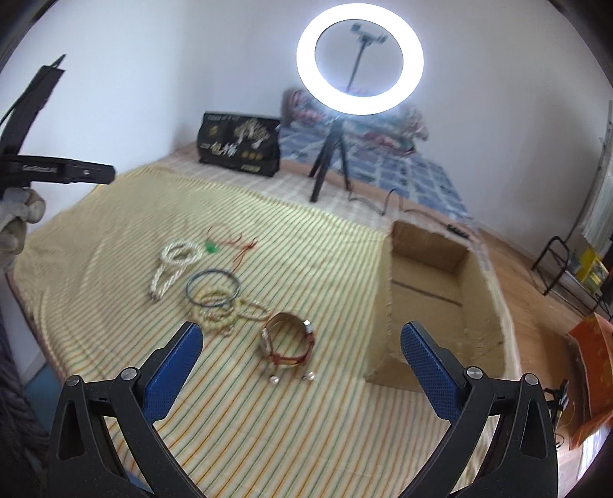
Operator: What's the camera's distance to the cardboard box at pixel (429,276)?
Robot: About 0.36 m.
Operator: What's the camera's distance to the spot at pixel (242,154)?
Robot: About 0.55 m.
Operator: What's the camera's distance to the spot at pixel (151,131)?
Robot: About 0.51 m.
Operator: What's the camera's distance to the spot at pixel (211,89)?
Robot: About 0.63 m.
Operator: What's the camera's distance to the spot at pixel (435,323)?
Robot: About 0.29 m.
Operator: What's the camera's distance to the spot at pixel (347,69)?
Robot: About 1.24 m.
